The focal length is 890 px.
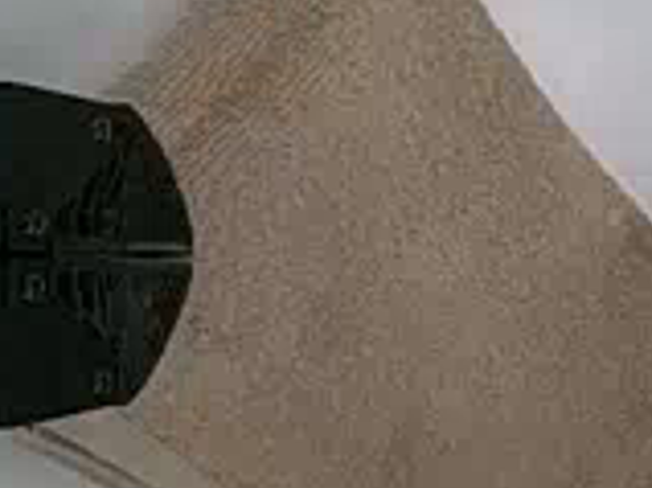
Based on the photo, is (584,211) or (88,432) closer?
(88,432)

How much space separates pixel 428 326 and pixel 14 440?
0.400 feet

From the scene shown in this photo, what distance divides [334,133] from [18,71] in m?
0.080

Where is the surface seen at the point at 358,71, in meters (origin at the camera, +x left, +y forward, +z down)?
(-0.010, 0.255, -0.049)

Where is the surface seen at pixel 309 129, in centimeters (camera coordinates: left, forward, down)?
(0.3, 25.0, -3.2)

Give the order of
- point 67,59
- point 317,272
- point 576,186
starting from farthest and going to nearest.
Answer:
1. point 576,186
2. point 317,272
3. point 67,59

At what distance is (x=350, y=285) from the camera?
0.270 metres

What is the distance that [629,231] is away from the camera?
320 millimetres

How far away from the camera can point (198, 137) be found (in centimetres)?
23.9

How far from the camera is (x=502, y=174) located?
0.290m

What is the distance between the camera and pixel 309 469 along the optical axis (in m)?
0.277

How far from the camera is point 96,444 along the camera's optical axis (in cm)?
24.5

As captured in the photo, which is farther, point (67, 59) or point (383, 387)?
point (383, 387)

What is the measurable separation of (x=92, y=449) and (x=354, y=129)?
111 mm

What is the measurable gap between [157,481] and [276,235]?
75mm

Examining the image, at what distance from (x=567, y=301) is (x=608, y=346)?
1.00 inches

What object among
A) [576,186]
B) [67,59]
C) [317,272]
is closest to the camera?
[67,59]

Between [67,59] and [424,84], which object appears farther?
[424,84]

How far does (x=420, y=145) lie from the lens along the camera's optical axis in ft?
0.891

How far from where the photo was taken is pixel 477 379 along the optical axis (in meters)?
0.298

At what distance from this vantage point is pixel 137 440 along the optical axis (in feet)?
0.818

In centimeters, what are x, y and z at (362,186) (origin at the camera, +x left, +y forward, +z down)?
(-1.2, 26.3, -1.7)

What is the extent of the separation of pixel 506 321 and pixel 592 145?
0.092 metres
